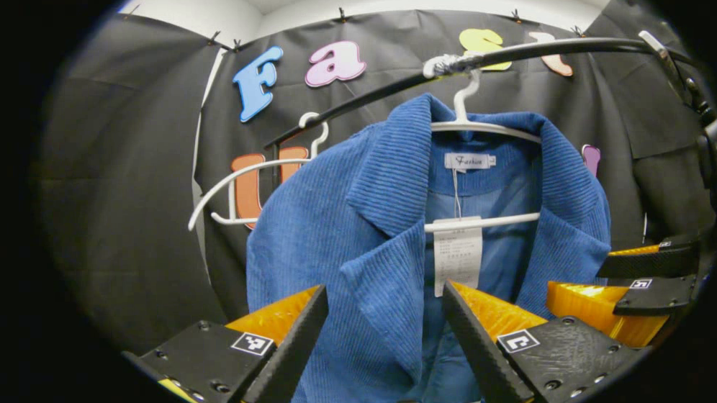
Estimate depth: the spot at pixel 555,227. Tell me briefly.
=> 5.1 inches.
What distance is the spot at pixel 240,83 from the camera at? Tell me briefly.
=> About 28.3 inches.
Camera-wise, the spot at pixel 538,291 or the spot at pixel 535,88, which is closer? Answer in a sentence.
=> The spot at pixel 538,291 is nearer the lens.
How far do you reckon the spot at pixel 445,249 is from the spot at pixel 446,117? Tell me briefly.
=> Best guess: 4.8 inches.
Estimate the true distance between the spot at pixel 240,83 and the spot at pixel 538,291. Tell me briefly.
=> Just about 41.6 inches.
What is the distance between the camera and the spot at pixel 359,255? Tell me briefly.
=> Looks like 6.4 inches.
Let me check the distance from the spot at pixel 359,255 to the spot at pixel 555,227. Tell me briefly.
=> About 6.1 inches, straight-line.
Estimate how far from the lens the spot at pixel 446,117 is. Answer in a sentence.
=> I'd say 6.5 inches.
